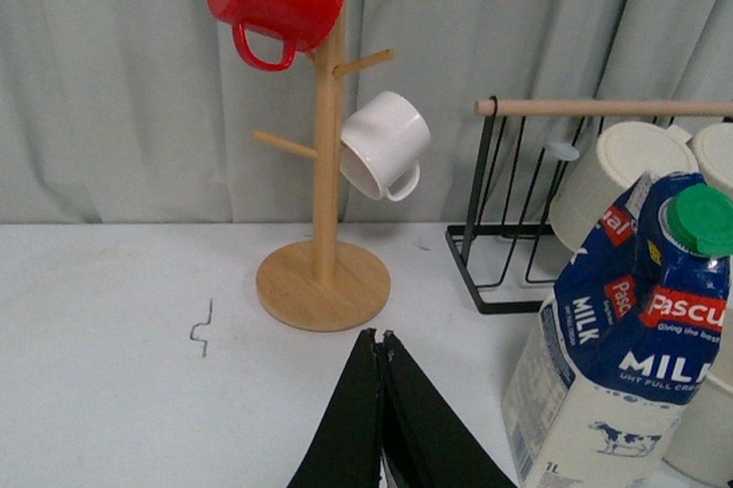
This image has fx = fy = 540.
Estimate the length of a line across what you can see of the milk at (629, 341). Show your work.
Real size ~ 9.5 cm
Edges: (550, 296), (701, 382)
Size in pixels = sqrt((701 - 550)**2 + (382 - 296)**2) = 174 px
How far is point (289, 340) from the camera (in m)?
0.446
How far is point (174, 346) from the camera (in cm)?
43.8
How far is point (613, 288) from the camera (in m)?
0.304
